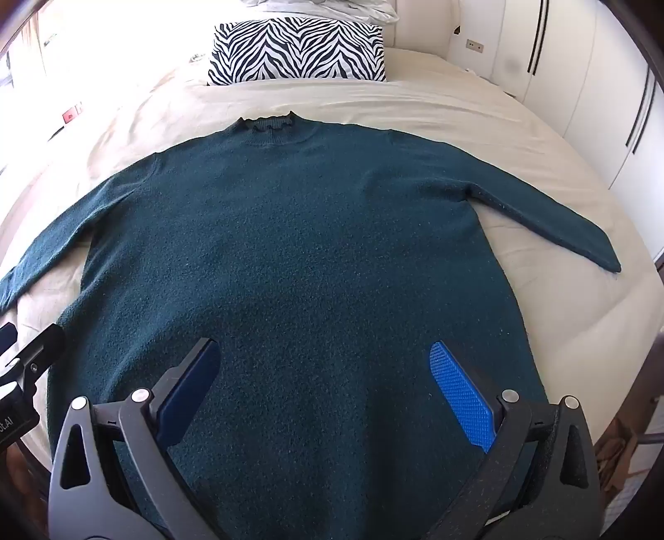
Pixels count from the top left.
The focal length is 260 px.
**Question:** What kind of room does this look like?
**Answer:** A bedroom

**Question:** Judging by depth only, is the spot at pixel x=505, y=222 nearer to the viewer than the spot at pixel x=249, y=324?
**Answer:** No

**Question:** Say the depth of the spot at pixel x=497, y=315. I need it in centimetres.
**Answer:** Seen from the camera, the spot at pixel x=497, y=315 lies at a depth of 18.6 centimetres.

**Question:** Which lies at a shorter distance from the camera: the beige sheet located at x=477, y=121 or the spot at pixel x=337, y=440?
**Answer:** Comparing the beige sheet located at x=477, y=121 with the spot at pixel x=337, y=440, the nearer to the camera is the spot at pixel x=337, y=440.

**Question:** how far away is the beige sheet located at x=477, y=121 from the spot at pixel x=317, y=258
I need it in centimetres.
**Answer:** The Euclidean distance from the spot at pixel x=317, y=258 to the beige sheet located at x=477, y=121 measures 54.1 centimetres.

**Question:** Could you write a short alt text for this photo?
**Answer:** A dark teal long-sleeved sweater lies spread out on a bed, with a robotic gripper in the foreground.

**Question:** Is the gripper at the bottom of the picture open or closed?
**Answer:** The gripper is open, with its two fingers spread wide apart.

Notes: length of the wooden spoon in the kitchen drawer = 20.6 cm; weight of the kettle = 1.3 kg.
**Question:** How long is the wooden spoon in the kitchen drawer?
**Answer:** The wooden spoon is 20.6 cm long, according to the notes.

